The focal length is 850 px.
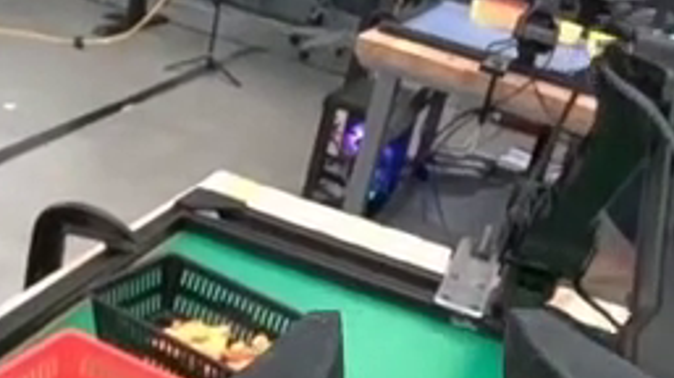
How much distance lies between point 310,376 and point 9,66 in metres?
3.976

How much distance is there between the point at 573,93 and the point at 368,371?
146.2cm

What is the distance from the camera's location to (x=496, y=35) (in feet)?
8.056

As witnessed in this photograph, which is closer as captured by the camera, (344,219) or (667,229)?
(667,229)

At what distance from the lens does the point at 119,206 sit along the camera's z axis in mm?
2761

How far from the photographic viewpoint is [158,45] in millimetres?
4649

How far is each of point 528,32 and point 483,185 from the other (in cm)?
129.1

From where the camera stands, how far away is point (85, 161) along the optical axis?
119.45 inches

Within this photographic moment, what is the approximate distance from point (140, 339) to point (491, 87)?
161.5 centimetres

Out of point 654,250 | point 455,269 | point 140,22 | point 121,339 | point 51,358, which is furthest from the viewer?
point 140,22

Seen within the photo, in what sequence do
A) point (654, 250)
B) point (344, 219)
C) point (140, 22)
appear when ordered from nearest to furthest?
1. point (654, 250)
2. point (344, 219)
3. point (140, 22)

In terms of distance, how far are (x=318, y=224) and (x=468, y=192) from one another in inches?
92.32

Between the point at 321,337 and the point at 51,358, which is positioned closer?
the point at 321,337

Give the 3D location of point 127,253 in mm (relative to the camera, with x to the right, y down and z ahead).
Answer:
(-195, 60, 792)

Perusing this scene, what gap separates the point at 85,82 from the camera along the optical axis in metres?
3.815

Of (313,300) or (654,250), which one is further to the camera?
(313,300)

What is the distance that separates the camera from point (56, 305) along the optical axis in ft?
2.260

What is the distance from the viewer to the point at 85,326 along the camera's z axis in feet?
2.185

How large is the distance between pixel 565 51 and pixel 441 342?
187.4 cm

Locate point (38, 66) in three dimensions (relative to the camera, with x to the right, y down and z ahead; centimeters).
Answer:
(-134.3, -54.6, 384.0)

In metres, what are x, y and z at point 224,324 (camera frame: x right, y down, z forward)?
(-0.095, 0.114, 0.718)

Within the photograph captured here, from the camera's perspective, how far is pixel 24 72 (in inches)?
146.77

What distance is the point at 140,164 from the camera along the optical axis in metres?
3.128
